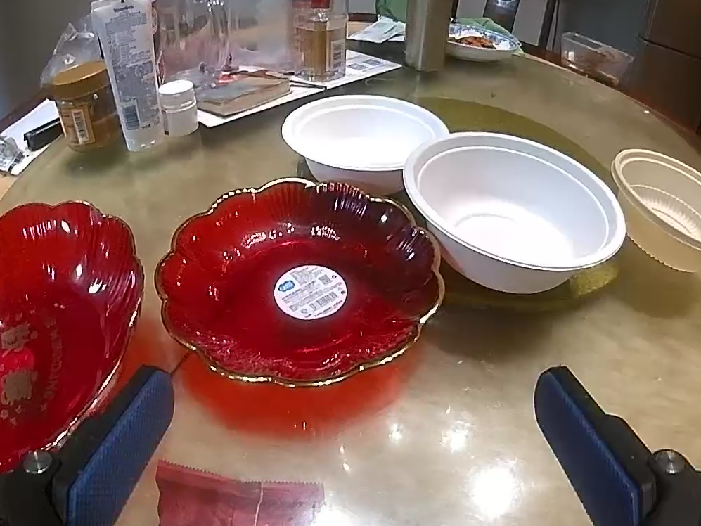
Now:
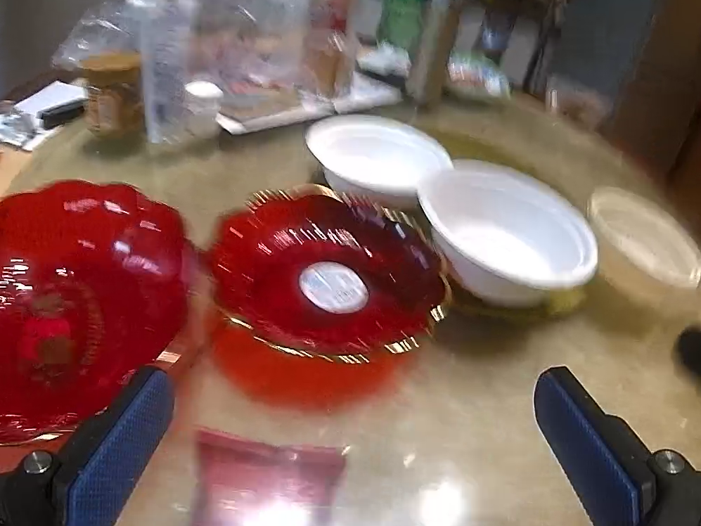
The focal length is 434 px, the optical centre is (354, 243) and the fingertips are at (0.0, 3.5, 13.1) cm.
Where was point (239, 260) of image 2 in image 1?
[201, 273]
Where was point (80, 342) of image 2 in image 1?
[43, 375]
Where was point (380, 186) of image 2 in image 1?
[363, 170]
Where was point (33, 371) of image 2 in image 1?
[0, 408]
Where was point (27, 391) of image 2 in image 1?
out of view
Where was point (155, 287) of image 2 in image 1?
[113, 312]
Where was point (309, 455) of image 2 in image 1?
[280, 491]
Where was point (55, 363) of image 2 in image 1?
[21, 398]
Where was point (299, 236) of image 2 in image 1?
[270, 237]
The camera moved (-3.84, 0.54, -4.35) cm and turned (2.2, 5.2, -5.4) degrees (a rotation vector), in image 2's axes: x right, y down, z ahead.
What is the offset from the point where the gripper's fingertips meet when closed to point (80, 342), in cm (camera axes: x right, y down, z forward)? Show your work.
In image 1: (43, 375)
Lens distortion: too large to triangulate
Estimated depth ≈ 21.5 cm
Right of the camera ≈ -16.2 cm
Down from the camera ≈ 5.8 cm
Offset = (right, down, depth) − fingertips = (-16.2, 5.8, 21.5) − (0.0, 3.5, 13.1) = (-16.2, 2.3, 8.4) cm
Between the fingers? no
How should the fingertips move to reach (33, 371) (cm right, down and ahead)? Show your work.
In image 1: (0, 408)
Lens distortion: too large to triangulate
Estimated depth ≈ 19.1 cm
Right of the camera ≈ -18.4 cm
Down from the camera ≈ 7.3 cm
Offset = (right, down, depth) − fingertips = (-18.4, 7.3, 19.1) − (0.0, 3.5, 13.1) = (-18.4, 3.8, 6.0) cm
Between the fingers? no
